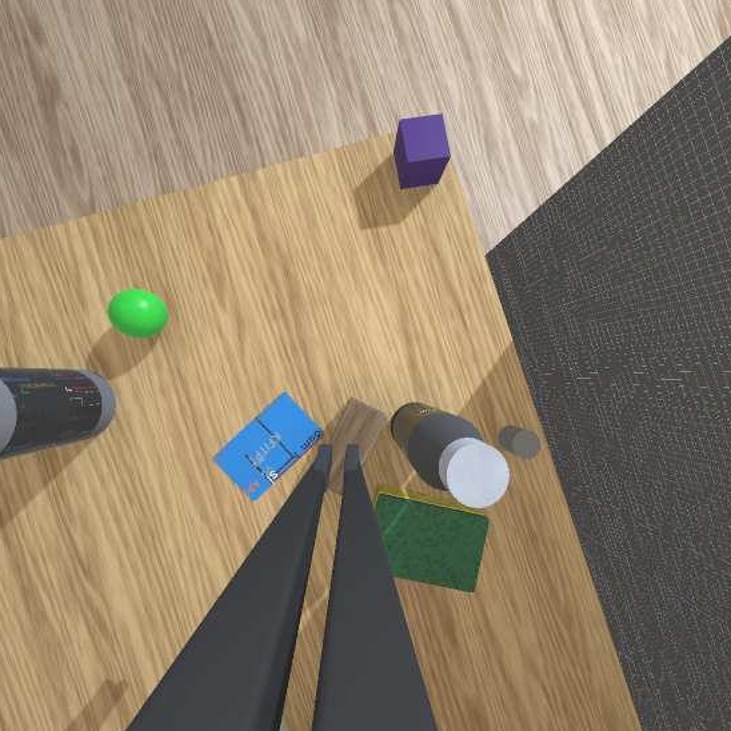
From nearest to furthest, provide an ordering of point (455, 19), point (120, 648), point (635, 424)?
point (120, 648), point (635, 424), point (455, 19)

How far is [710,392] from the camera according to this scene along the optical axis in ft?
1.47

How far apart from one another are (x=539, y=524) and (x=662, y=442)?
448mm

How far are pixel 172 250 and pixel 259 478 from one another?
0.716 ft

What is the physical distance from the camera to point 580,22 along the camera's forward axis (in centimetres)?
103.9

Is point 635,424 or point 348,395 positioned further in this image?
point 635,424

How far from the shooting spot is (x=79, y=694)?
0.26m

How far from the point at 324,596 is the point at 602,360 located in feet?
2.14

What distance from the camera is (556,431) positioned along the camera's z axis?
0.84 m

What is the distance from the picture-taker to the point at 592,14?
104.2 centimetres

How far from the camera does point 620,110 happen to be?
1036 mm

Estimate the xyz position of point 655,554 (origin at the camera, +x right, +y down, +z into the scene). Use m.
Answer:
(0.601, 0.392, 0.641)

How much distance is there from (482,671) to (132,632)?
1.012 ft

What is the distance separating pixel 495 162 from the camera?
1.00 meters

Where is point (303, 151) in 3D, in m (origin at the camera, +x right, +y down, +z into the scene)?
(-0.200, -0.676, 0.970)

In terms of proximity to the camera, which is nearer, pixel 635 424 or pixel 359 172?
pixel 359 172

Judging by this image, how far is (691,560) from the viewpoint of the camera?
0.56 m
